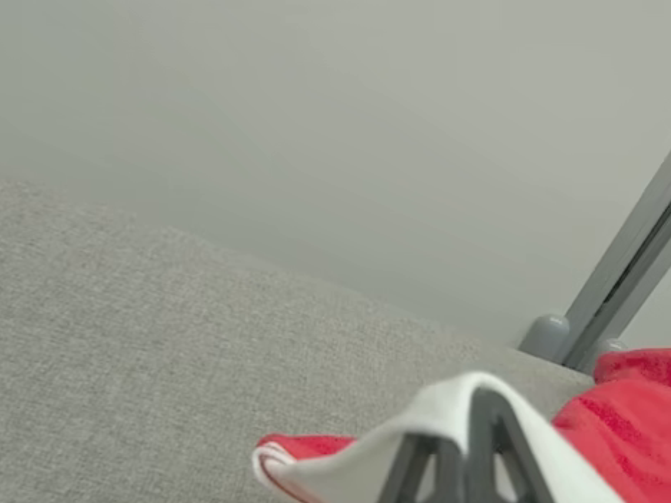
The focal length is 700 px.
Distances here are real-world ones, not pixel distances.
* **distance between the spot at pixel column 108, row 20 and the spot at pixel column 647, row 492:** 57.4 cm.
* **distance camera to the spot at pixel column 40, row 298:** 28.7 cm.
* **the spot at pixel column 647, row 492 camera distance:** 21.4 cm.
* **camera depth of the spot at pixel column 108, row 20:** 64.1 cm.
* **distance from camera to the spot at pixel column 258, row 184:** 68.5 cm.
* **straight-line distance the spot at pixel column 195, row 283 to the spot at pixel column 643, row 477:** 21.2 cm.
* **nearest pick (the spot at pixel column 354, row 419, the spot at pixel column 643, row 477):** The spot at pixel column 643, row 477.
